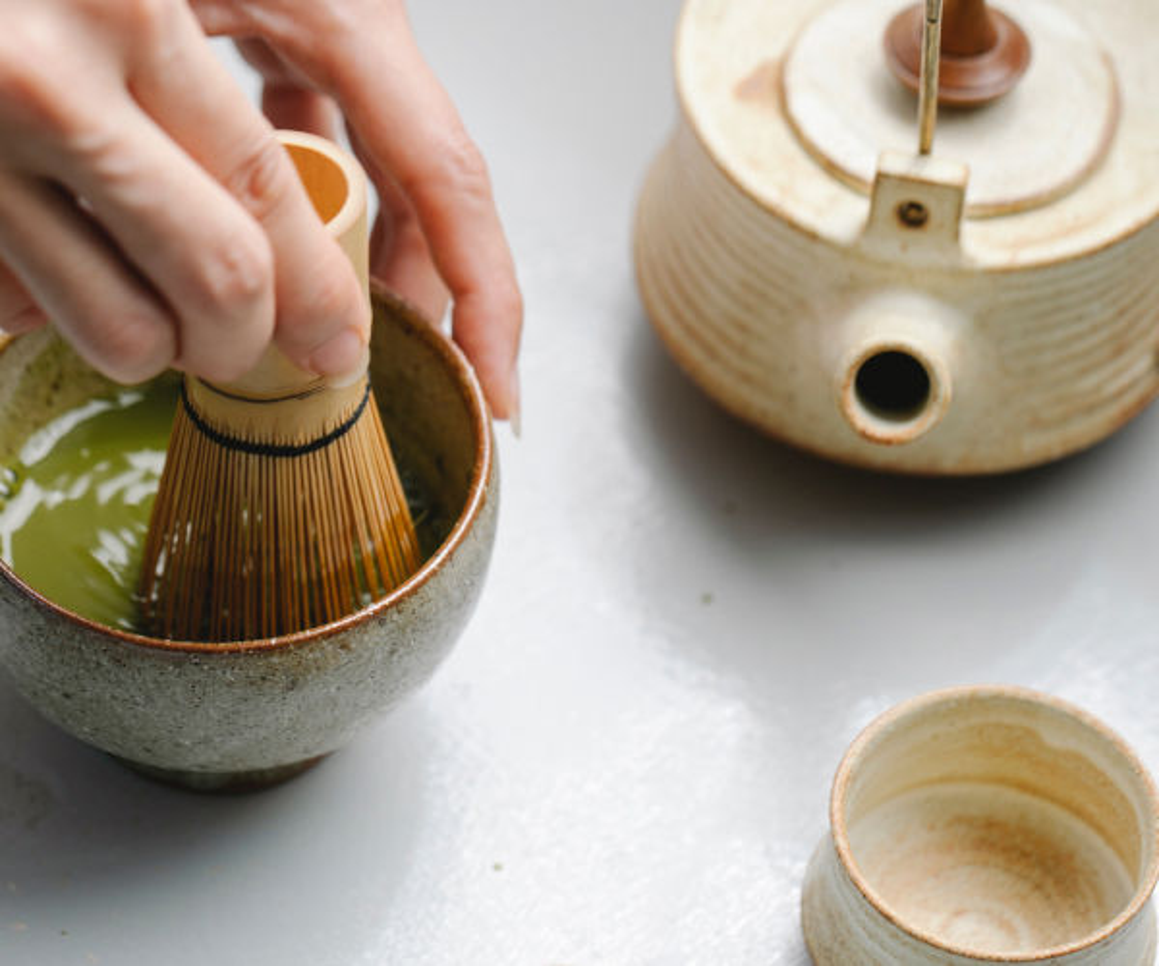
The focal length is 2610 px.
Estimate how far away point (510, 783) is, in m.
0.533
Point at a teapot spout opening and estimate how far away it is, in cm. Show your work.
Location: (895, 391)
Endpoints: (841, 408), (947, 373)
Apparent size = √((947 - 841)² + (408 - 373)²) = 112 px
True size ≈ 2.3 cm
Depth = focal length × true size / apparent size = 2610 × 2.3 / 112 = 53.6 cm
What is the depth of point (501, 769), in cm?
53.6
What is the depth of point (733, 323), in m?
0.556
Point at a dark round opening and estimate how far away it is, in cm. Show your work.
Location: (893, 385)
Endpoints: (858, 369), (928, 402)
Apparent size = √((928 - 858)² + (402 - 369)²) = 77 px
True size ≈ 1.6 cm
Depth = focal length × true size / apparent size = 2610 × 1.6 / 77 = 54.2 cm
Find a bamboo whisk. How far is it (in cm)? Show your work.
Location: (279, 480)
Endpoints: (240, 638), (352, 159)
Apparent size = √((352 - 240)² + (638 - 159)²) = 492 px
True size ≈ 9.1 cm
Depth = focal length × true size / apparent size = 2610 × 9.1 / 492 = 48.3 cm
